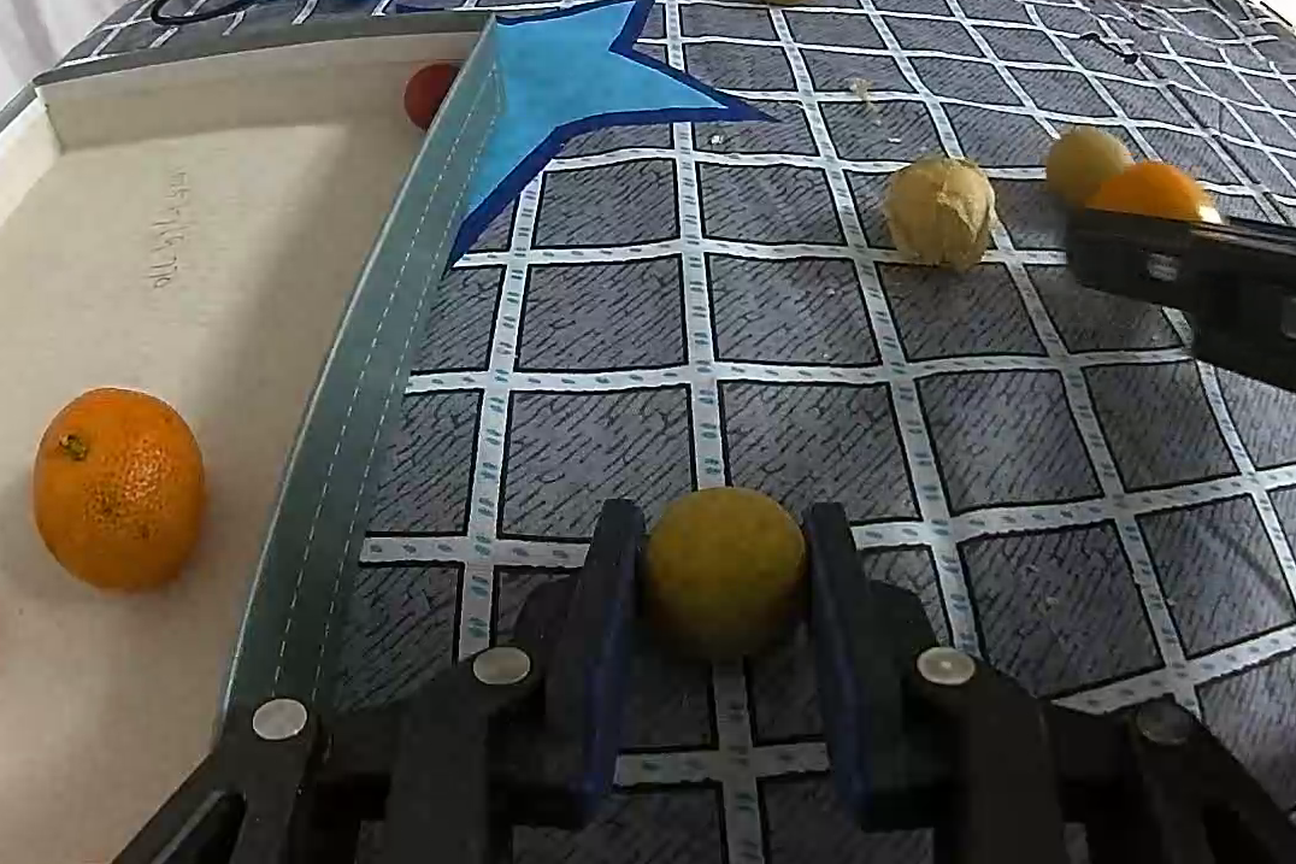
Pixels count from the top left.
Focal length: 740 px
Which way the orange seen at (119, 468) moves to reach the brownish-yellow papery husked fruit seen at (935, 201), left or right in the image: right.
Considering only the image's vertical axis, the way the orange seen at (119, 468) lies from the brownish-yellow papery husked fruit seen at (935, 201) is down.
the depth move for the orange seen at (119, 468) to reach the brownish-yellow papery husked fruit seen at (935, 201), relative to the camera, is farther
